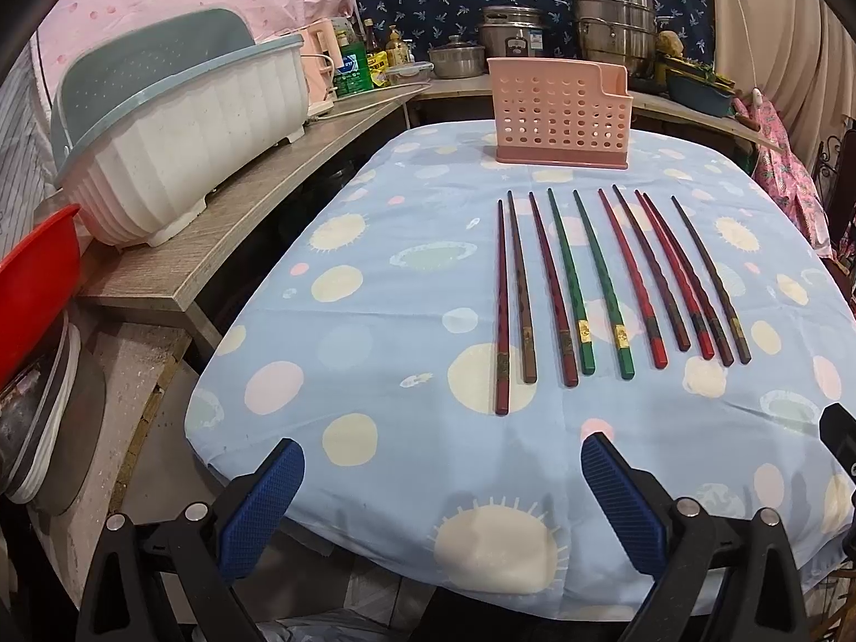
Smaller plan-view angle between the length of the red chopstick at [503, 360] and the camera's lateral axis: 81 deg
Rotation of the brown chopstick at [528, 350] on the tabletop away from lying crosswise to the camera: 83 deg
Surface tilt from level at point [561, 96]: 89 deg
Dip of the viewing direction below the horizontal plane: 46 deg
